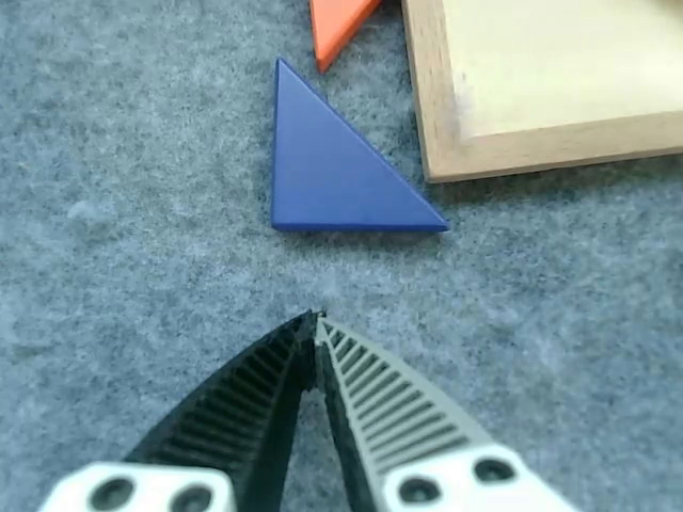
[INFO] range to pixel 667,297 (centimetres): 13
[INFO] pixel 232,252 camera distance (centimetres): 14
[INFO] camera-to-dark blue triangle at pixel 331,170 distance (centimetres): 13
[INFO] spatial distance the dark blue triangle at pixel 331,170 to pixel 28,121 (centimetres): 9
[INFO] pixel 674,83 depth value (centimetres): 13
